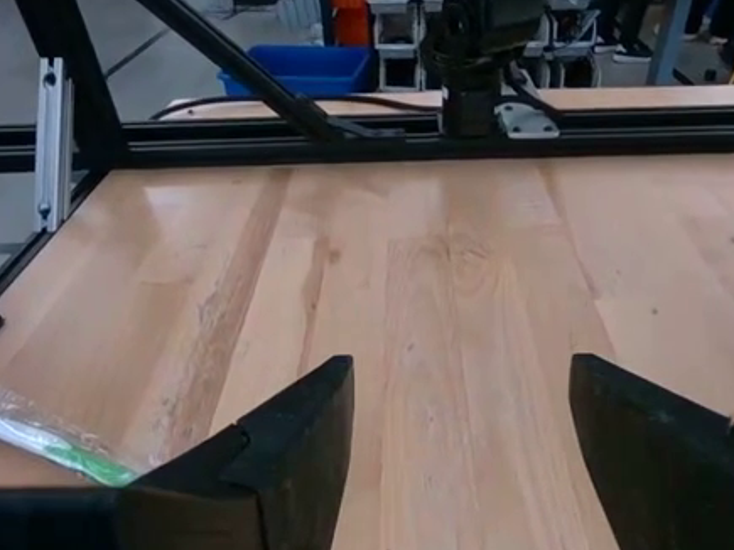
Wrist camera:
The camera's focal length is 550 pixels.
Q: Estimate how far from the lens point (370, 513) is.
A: around 10.1 inches
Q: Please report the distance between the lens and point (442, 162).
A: around 20.9 inches
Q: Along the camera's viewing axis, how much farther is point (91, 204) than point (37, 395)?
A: around 7.0 inches
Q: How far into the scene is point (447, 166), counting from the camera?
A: around 20.6 inches
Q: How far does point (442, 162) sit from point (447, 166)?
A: around 0.4 inches
